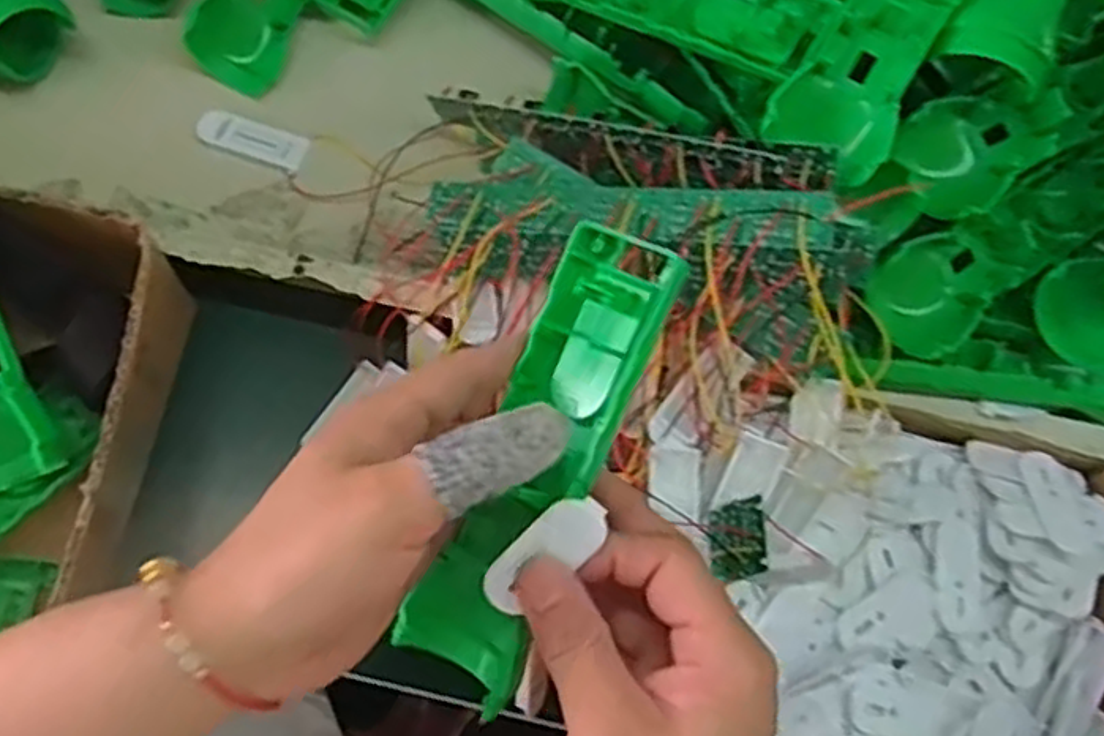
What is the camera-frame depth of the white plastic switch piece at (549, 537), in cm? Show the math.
Opposite edges: (491, 605), (600, 504)
Physical size across the line of sight ≈ 4.6 cm
Size in pixels = √((600 - 491)² + (605 - 504)²) = 149 px
Focal length ≈ 980 px
Distance from the camera = focal length × physical size / size in pixels = 980 × 4.6 / 149 = 30.3 cm
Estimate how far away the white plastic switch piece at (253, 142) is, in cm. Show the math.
Opposite edges: (197, 121), (305, 158)
Physical size across the line of sight ≈ 5.9 cm
Size in pixels = √((305 - 197)² + (158 - 121)²) = 114 px
Distance from the camera = focal length × physical size / size in pixels = 980 × 5.9 / 114 = 50.7 cm
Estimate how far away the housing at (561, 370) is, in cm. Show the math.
Opposite edges: (629, 235), (453, 664)
Physical size across the line of sight ≈ 15.4 cm
Size in pixels = √((629 - 453)² + (664 - 235)²) = 464 px
Distance from the camera = focal length × physical size / size in pixels = 980 × 15.4 / 464 = 32.5 cm
